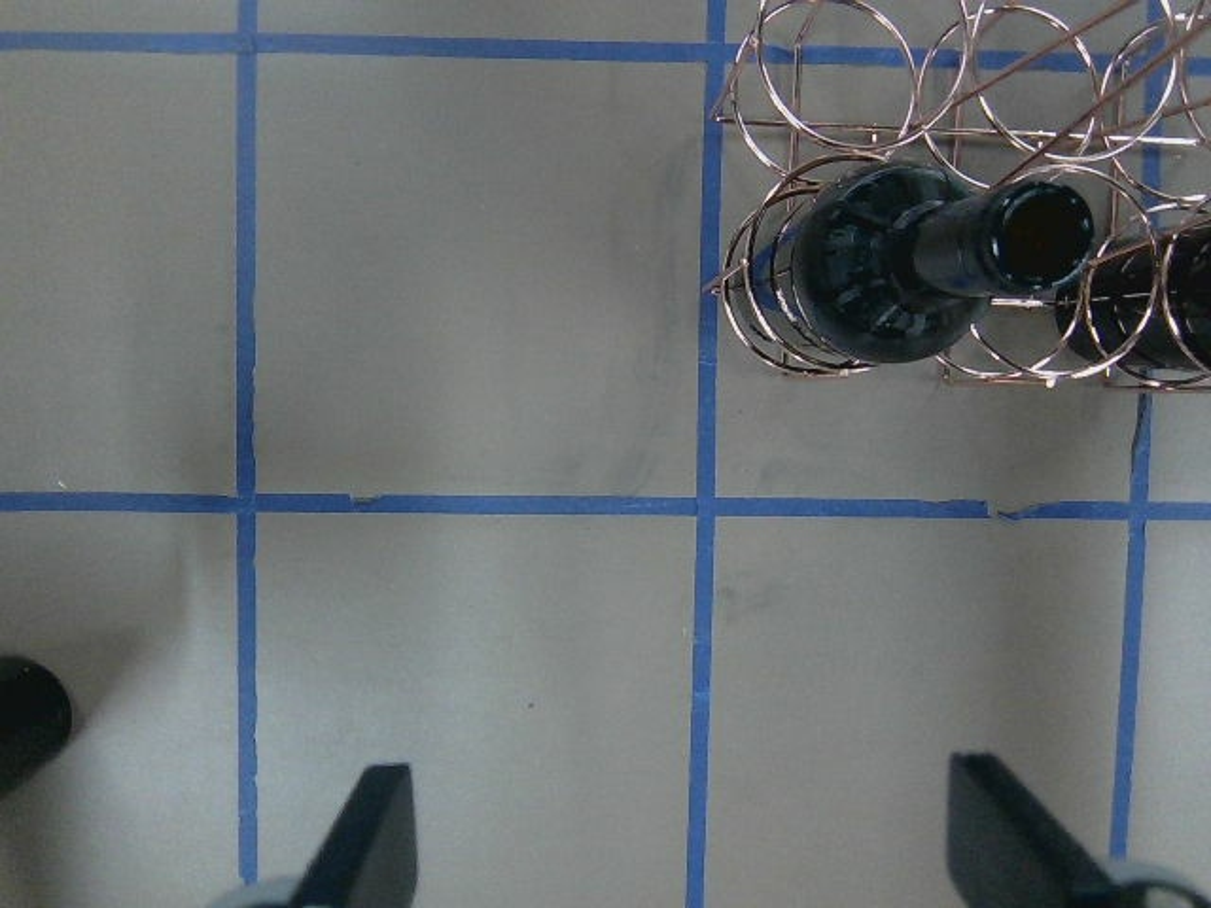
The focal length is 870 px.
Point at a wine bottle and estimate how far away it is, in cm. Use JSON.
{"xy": [901, 260], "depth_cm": 27.1}
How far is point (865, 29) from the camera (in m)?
0.457
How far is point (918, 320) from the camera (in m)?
0.293
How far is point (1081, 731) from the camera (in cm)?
48.3
